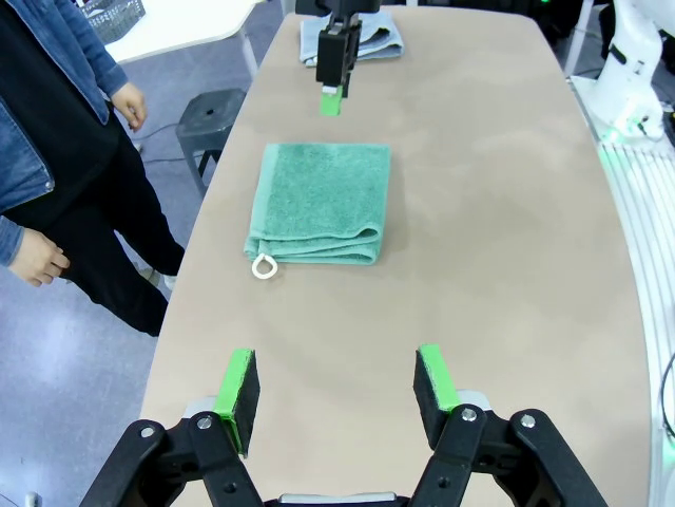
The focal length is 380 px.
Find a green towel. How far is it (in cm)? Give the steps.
Pixel: (321, 204)
Endpoints: (254, 200), (386, 205)
Apparent size = √((386 - 254)² + (205 - 200)²) = 132 px
True size ≈ 17.1 cm
Depth = focal length × true size / apparent size = 380 × 17.1 / 132 = 49.2 cm
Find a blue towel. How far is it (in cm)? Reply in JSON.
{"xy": [386, 42], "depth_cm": 62.3}
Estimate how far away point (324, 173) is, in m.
0.517
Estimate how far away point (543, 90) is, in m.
0.567
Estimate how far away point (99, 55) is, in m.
0.608
